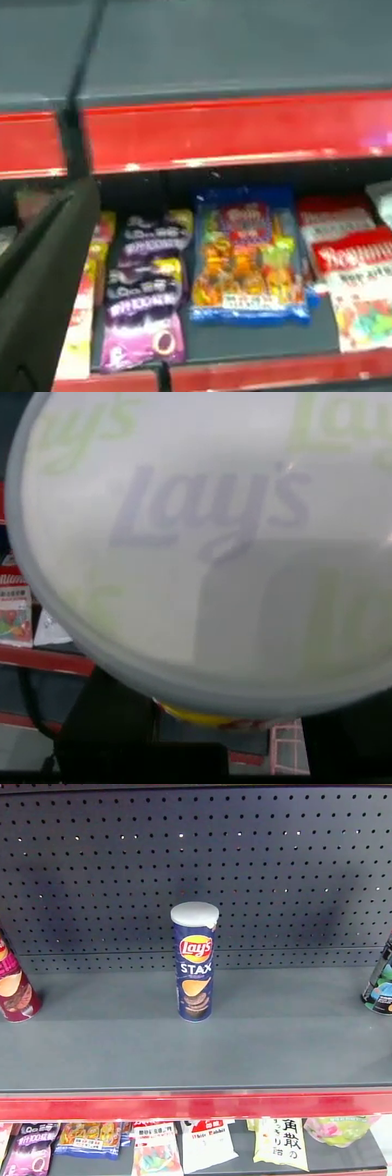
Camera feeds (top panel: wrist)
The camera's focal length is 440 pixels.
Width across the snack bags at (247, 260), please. 155 millimeters.
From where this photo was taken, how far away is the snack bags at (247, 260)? 628 millimeters.
